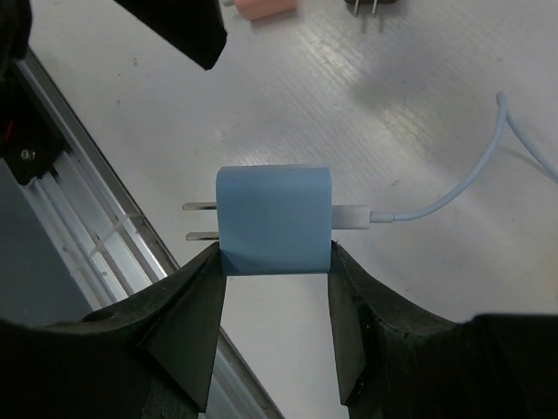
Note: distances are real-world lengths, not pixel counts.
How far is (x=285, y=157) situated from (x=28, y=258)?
0.30 metres

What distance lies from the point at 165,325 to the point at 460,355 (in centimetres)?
5.9

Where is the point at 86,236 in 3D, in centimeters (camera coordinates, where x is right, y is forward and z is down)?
(-18.8, 35.2, 2.6)

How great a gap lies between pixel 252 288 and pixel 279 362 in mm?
60

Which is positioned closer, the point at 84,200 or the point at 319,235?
the point at 319,235

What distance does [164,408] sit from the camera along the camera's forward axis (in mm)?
79

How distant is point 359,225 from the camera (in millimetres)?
141

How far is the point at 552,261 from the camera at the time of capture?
0.700 feet

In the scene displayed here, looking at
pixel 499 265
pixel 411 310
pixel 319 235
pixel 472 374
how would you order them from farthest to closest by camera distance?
1. pixel 499 265
2. pixel 319 235
3. pixel 411 310
4. pixel 472 374

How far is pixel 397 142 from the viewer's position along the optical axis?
24.9 centimetres

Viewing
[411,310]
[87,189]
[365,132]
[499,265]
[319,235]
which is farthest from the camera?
[87,189]

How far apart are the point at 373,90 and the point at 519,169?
0.11 meters

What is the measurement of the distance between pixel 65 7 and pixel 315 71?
0.29 metres

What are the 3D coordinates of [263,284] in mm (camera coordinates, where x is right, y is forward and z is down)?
(-12, 284, 59)

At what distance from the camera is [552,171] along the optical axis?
0.21m

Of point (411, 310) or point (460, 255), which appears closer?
point (411, 310)

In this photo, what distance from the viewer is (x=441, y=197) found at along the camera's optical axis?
9.38 inches

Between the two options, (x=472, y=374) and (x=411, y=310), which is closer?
(x=472, y=374)

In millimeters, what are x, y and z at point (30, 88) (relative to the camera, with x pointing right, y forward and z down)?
(-262, 379, -127)

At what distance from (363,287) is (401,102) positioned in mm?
193

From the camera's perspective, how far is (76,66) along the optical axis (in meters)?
0.36

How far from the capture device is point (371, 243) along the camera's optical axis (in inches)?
10.00

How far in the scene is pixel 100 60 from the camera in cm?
35.3
